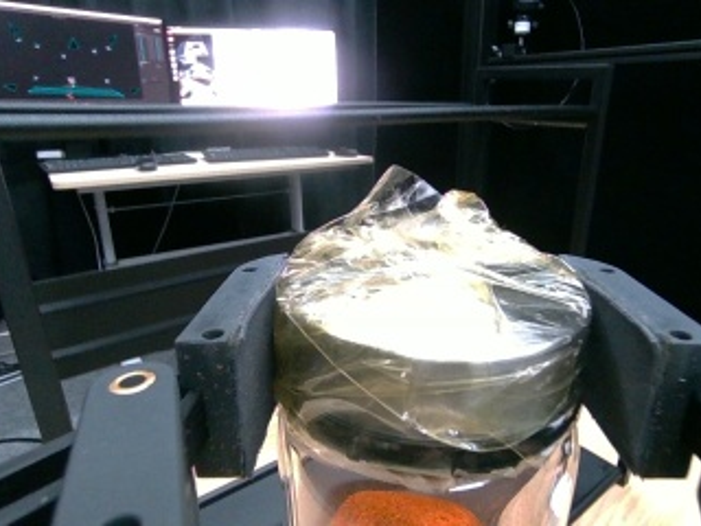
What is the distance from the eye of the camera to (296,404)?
8.1 cm

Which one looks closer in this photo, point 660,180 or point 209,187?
point 660,180

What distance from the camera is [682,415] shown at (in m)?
0.07

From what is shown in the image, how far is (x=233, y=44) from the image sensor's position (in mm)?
1760

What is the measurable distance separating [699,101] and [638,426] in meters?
1.19

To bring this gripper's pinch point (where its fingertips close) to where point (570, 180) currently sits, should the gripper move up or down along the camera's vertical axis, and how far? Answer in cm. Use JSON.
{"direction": "up", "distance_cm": 23.2}

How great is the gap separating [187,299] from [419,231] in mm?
221

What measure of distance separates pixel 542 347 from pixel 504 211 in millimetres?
1498

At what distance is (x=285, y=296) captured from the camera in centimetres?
8.5

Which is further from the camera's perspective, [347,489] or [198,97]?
[198,97]

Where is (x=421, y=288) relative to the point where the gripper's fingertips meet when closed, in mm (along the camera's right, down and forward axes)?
(-3, -3, -31)

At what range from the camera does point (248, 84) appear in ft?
5.97

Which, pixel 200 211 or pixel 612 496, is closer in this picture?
pixel 612 496

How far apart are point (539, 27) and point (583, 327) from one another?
1.50 metres

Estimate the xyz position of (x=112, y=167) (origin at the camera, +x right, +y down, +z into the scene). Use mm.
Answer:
(-707, -285, 1453)

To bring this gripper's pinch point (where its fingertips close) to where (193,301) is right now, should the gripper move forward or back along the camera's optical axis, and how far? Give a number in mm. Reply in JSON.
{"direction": "forward", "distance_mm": 176}

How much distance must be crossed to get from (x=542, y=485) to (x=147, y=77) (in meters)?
1.86

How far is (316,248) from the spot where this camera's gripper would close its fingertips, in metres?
0.03

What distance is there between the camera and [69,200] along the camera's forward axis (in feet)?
5.46

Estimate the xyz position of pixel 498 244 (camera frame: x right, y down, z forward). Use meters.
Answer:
(0.030, -0.004, 0.094)

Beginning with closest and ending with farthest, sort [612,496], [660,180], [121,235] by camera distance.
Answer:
[612,496] < [660,180] < [121,235]

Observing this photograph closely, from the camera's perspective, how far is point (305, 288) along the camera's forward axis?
3.39 inches

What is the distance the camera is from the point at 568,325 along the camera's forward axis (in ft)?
0.25

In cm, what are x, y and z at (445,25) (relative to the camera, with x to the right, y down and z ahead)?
(28.7, -71.5, 141.4)

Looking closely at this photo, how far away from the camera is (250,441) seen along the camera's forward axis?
0.08 metres

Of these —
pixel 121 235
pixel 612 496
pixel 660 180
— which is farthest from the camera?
pixel 121 235

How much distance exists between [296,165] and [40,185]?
0.89 m
